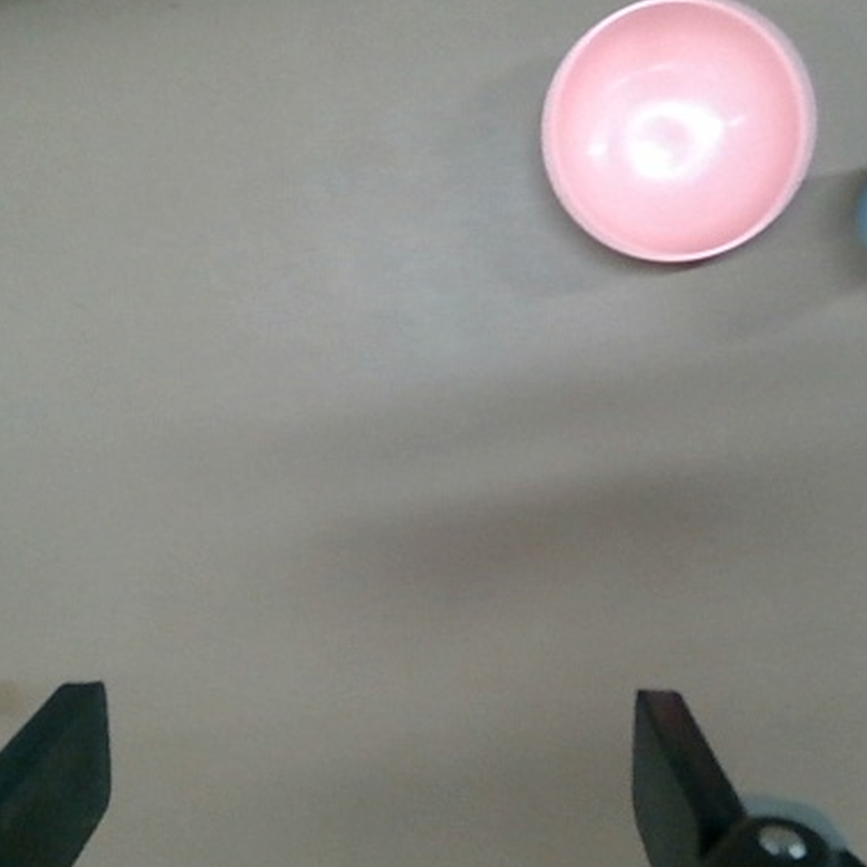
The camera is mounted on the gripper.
Input: In the wrist-mounted camera's frame, is an up or a down shift needed to point at the bowl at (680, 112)?
Output: Up
Input: Does the bowl appear on the left or right relative to the tool tip?
Output: Right
Input: How far back from the lens is the bowl?
Output: 49.8 cm
